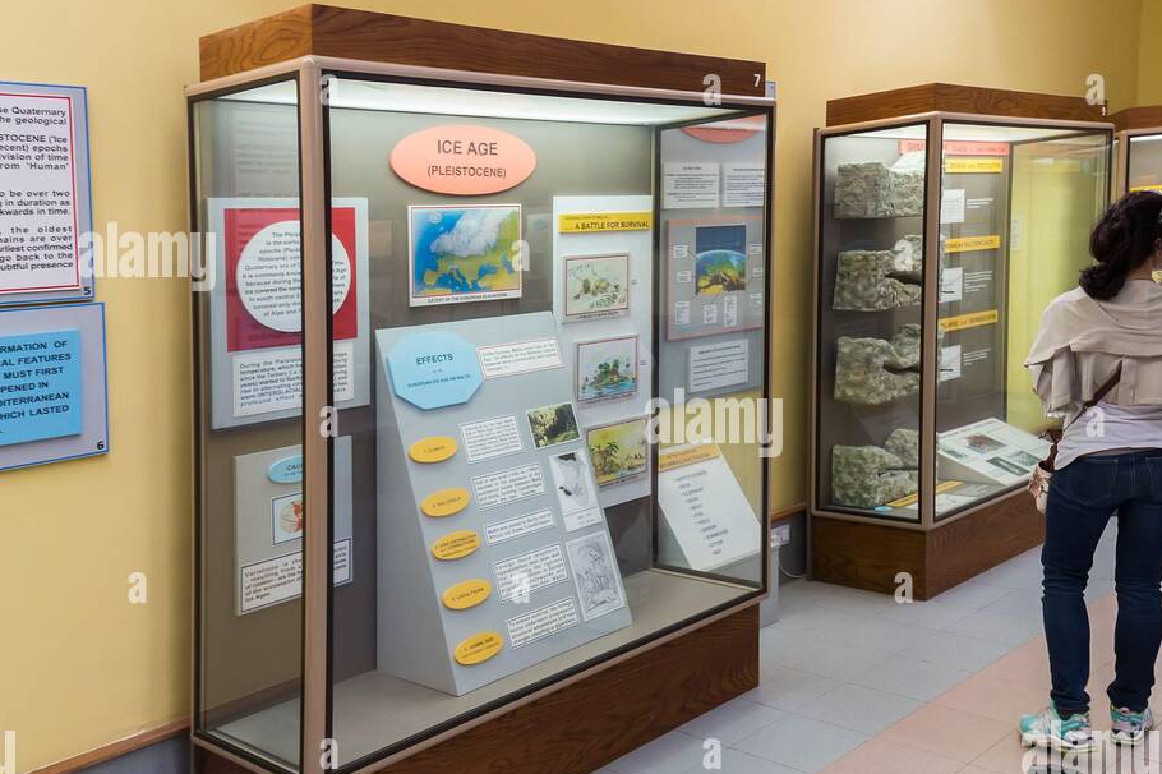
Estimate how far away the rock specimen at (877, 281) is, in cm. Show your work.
Edge pixels: (832, 289), (921, 289)
Actual size ~ 37.2 cm
Size in the image = 921 - 832 = 89 px
Focal length ~ 1280 px
Distance = focal length * actual size / size in the image = 1280 * 37.2 / 89 = 535.0 cm
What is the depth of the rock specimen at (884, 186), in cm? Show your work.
Edge pixels: (833, 190), (923, 190)
Actual size ~ 37.1 cm
Size in the image = 923 - 833 = 90 px
Distance = focal length * actual size / size in the image = 1280 * 37.1 / 90 = 527.6 cm
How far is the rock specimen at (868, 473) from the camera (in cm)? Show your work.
Edge pixels: (829, 477), (917, 477)
Actual size ~ 37.6 cm
Size in the image = 917 - 829 = 88 px
Distance = focal length * actual size / size in the image = 1280 * 37.6 / 88 = 546.9 cm
